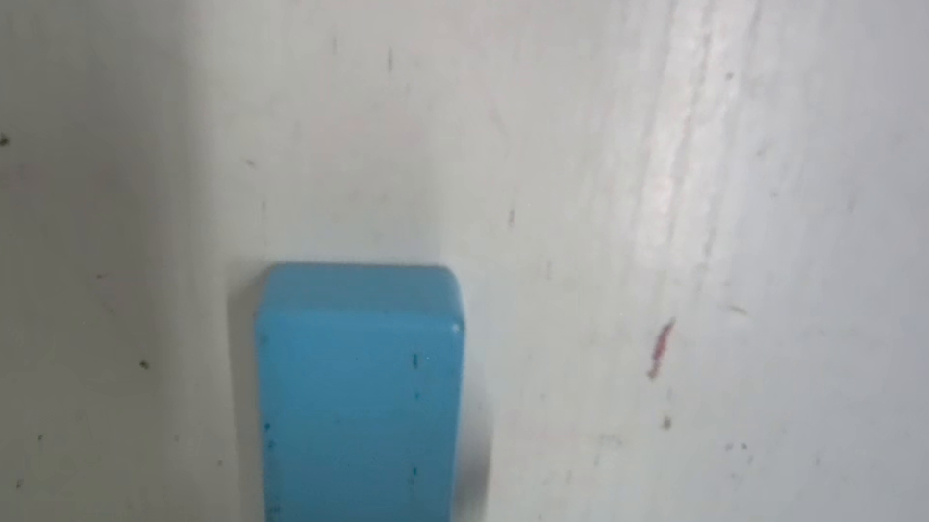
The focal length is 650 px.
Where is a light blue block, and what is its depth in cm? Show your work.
Location: (359, 509)
Edges: (262, 502), (452, 515)
Apparent size = sqrt((452 - 262)^2 + (515 - 502)^2) = 190 px
Actual size: about 2.9 cm
Distance from the camera = focal length * actual size / apparent size = 650 * 2.9 / 190 = 9.9 cm
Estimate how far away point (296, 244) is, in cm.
9.8
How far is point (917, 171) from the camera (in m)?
0.09
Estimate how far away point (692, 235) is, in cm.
9.5
